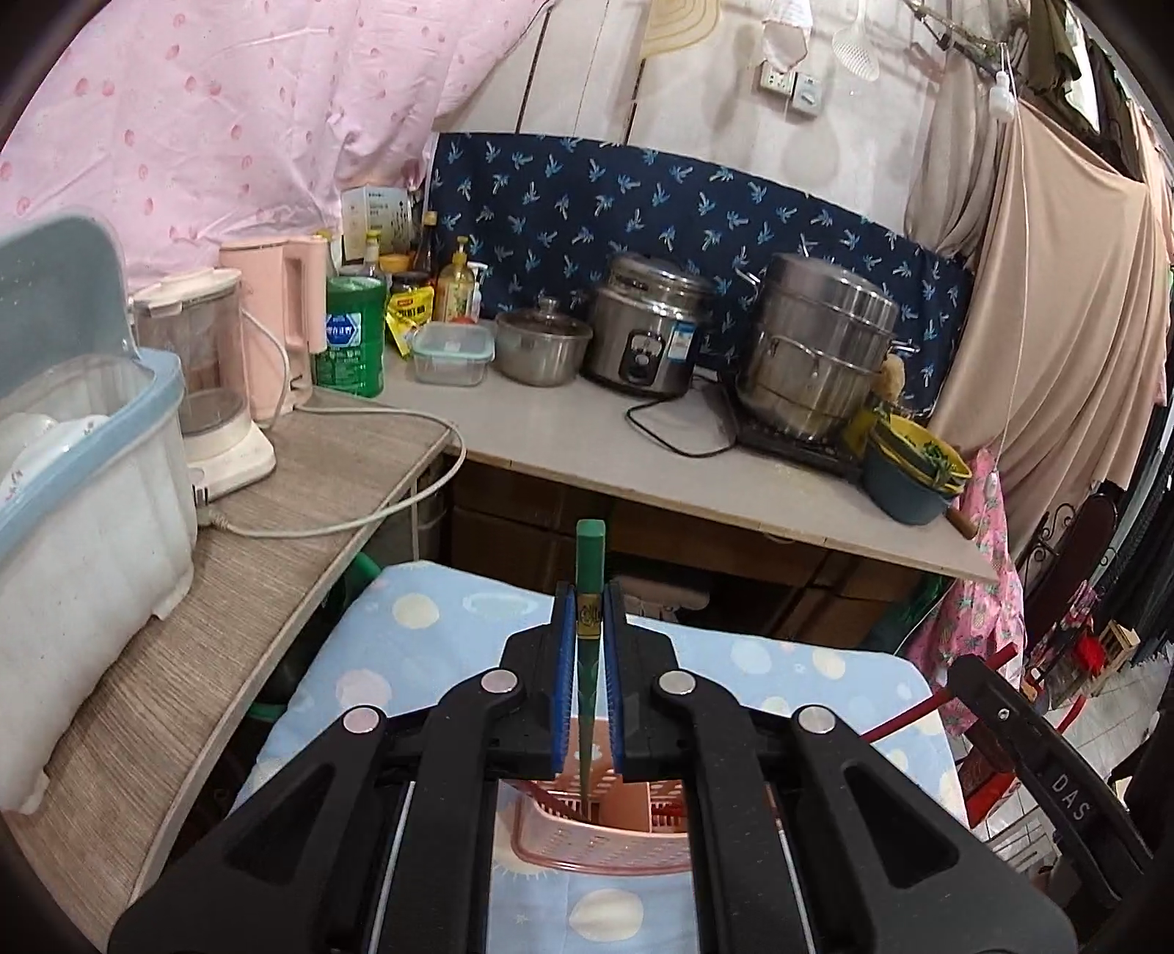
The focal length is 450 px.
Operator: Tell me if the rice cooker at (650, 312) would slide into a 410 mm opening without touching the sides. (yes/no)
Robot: yes
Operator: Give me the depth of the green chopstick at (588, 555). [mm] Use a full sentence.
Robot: Looking through the camera, the green chopstick at (588, 555) is about 112 mm away.
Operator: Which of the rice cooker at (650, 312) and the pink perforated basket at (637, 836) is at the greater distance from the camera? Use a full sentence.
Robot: Out of the rice cooker at (650, 312) and the pink perforated basket at (637, 836), the one further from the camera is the rice cooker.
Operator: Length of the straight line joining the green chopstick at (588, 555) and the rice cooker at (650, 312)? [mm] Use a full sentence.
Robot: The segment joining the green chopstick at (588, 555) and the rice cooker at (650, 312) has a length of 755 mm.
